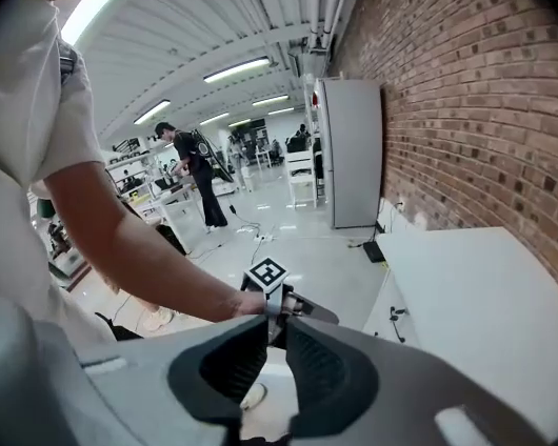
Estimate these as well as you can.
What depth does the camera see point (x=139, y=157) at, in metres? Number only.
3.871
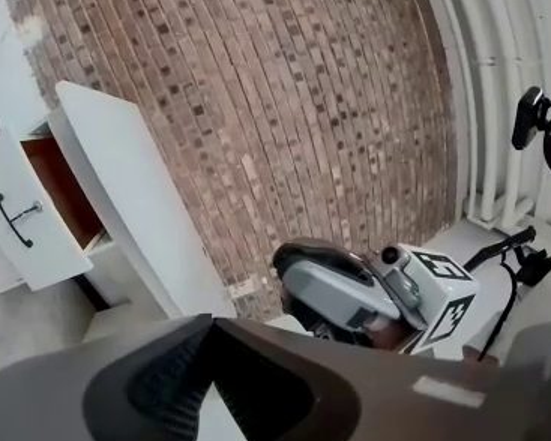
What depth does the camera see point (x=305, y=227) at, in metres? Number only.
1.251
